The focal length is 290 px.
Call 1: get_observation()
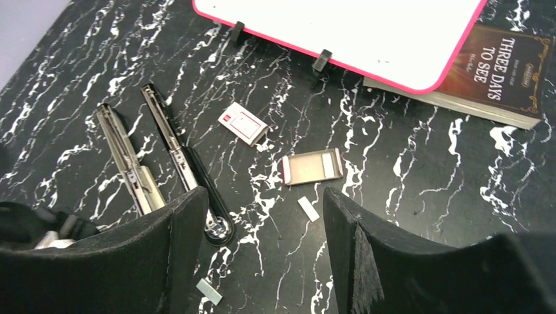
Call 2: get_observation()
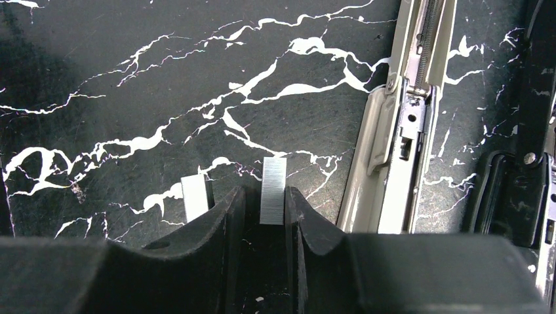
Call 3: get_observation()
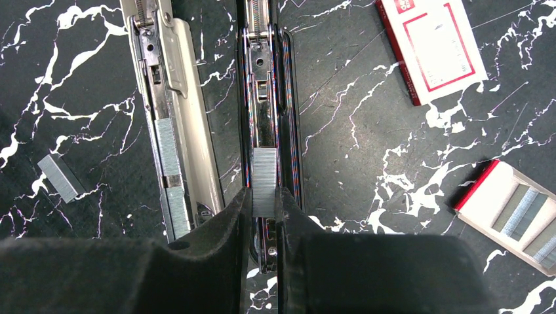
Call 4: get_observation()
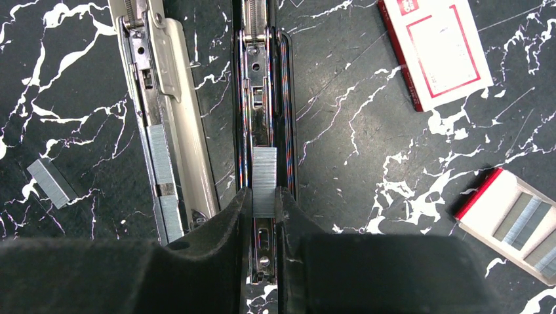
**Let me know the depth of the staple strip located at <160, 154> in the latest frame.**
6.3 in

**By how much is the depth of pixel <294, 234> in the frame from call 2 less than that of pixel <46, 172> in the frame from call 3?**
4.6 in

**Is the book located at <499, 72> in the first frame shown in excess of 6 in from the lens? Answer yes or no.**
yes

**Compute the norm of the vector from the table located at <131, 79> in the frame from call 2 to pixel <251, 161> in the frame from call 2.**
3.4 in

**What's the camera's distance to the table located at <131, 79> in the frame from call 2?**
6.5 in

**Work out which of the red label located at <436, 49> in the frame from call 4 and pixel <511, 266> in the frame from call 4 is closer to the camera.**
the red label located at <436, 49> in the frame from call 4

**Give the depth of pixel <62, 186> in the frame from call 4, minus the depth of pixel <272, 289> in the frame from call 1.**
-5.4 in

